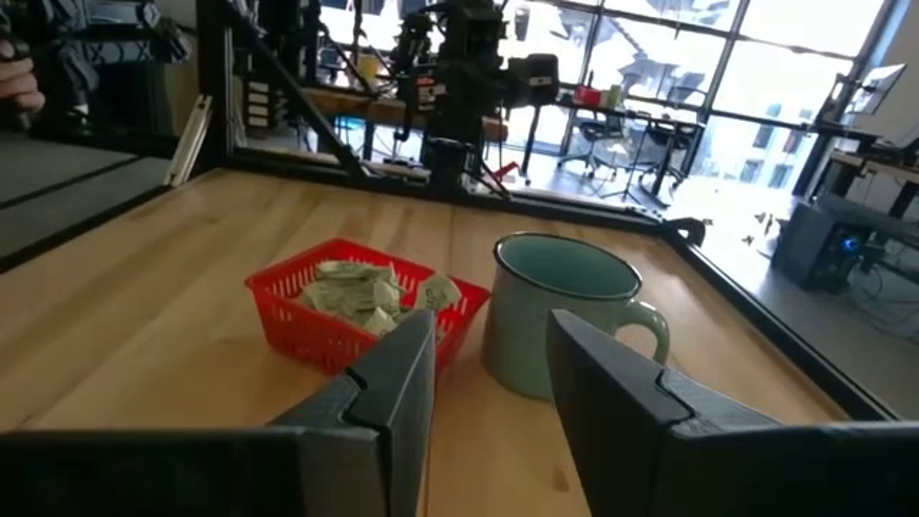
### How far the fingers are from the bin at <352, 323>, in cm?
22.4 cm

### Still short of the cup at <520, 328> after the jaws advance 14 cm straight ahead? True or false?
True

### How should I move, left or right, to get my gripper in line with the cup at <520, 328>?
Right

